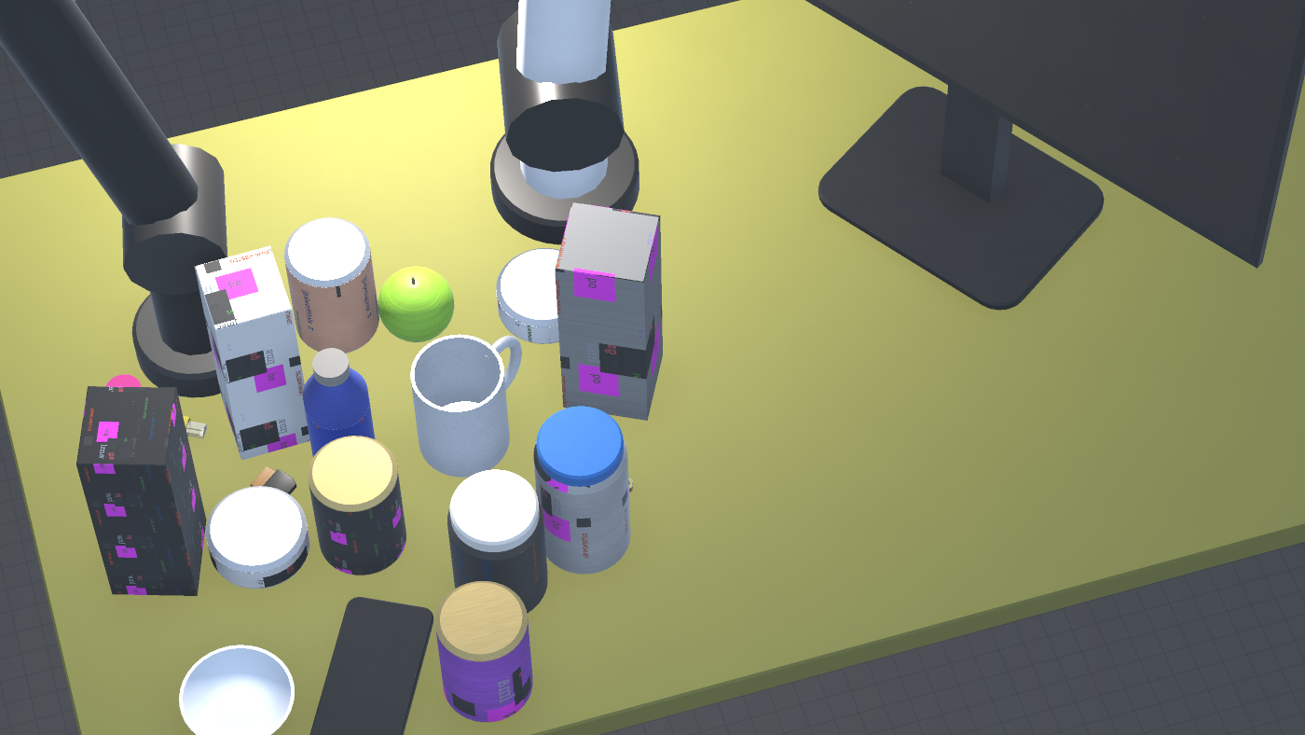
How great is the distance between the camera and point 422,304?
9.863 feet

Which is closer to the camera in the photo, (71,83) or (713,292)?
(71,83)

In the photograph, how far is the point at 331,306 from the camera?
2.981 m

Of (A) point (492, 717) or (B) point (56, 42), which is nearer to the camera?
(B) point (56, 42)

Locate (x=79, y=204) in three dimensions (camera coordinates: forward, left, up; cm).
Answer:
(314.3, 52.0, 14.8)

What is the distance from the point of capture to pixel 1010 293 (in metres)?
3.062

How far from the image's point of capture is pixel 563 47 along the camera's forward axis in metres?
2.921

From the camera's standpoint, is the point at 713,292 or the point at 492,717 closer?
the point at 492,717

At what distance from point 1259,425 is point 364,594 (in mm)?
785

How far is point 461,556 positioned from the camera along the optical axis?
9.253ft

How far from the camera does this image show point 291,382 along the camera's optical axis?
9.568ft

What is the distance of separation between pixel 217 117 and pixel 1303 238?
1.557 meters

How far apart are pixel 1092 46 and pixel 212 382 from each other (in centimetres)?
80.9

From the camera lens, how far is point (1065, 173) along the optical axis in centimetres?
313.6

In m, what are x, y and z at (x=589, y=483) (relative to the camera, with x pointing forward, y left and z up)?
(2.800, 0.051, -0.094)

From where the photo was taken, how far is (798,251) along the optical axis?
3.103 m

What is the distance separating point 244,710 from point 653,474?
40.7 cm
